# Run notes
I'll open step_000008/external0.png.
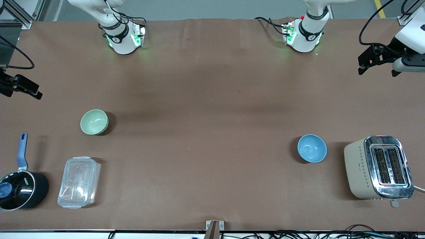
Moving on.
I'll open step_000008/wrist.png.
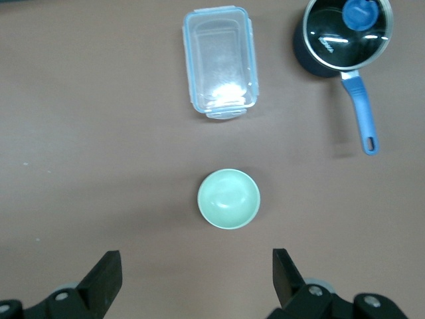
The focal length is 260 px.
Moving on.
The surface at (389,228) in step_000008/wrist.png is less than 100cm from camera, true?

Yes.

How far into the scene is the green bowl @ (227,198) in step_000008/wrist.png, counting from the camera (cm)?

61.5

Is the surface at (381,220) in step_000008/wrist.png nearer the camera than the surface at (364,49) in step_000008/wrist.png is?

No.

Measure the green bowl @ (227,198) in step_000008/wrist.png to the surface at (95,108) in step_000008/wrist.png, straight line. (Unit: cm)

38.2

